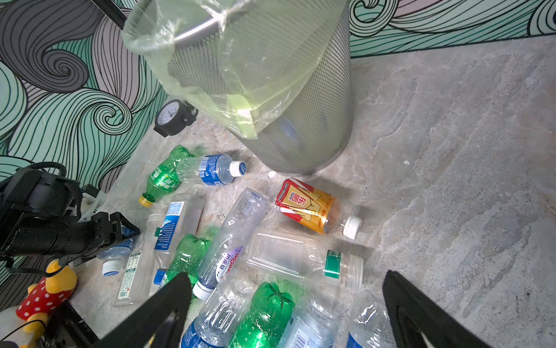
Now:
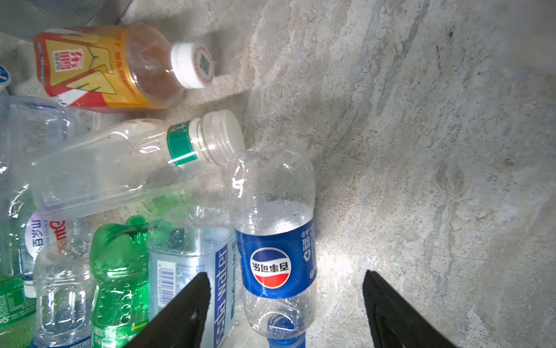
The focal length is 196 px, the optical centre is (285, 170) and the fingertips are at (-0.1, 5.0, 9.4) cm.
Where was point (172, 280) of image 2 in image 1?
[302, 346]
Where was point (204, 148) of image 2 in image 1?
[344, 273]
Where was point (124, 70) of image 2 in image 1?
[323, 218]
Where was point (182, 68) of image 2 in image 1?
[349, 228]
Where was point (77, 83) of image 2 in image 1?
[294, 209]
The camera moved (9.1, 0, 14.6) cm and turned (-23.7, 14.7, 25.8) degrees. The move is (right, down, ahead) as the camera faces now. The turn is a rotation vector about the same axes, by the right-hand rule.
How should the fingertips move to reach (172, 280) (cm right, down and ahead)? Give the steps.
In image 1: (302, 346)
Lens distortion: small
Without the rotation = (302, 346) rotated by (23.7, -14.7, -25.8) degrees = (297, 226)
Parallax in x = 297 − 172 = 125 px
Pixels from centre = 297 − 285 = 12 px
Depth = (focal length × move right − pixels from centre × move ahead) ÷ parallax = (196 × 9.1 − 12 × 14.6) ÷ 125 = (1783.6 − 175.2) ÷ 125 = 1608.4 ÷ 125 = 12.9 cm
Right of the camera ≈ -7.5 cm
Down from the camera ≈ 6.8 cm
Offset = (right, down, depth) − fingertips = (-7.5, 6.8, 12.9) − (-0.1, 5.0, 9.4) = (-7.4, 1.8, 3.5) cm
Between the fingers? no
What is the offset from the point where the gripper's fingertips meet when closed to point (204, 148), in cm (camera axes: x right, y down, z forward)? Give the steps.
In image 1: (344, 273)
Lens distortion: small
Without the rotation = (344, 273) rotated by (23.7, -14.7, -25.8) degrees = (306, 163)
Parallax in x = 306 − 204 = 102 px
Pixels from centre = 306 − 285 = 21 px
Depth = (focal length × move right − pixels from centre × move ahead) ÷ parallax = (196 × 9.1 − 21 × 14.6) ÷ 102 = (1783.6 − 306.6) ÷ 102 = 1477 ÷ 102 = 14.5 cm
Right of the camera = (x − centre x) × depth ÷ focal length = (204 − 285) × 14.5 ÷ 196 = -6.0 cm
Down from the camera = (y − centre y) × depth ÷ focal length = (148 − 170) × 14.5 ÷ 196 = -1.6 cm
Offset = (right, down, depth) − fingertips = (-6.0, -1.6, 14.5) − (-0.1, 5.0, 9.4) = (-5.9, -6.6, 5.1) cm
Between the fingers? no
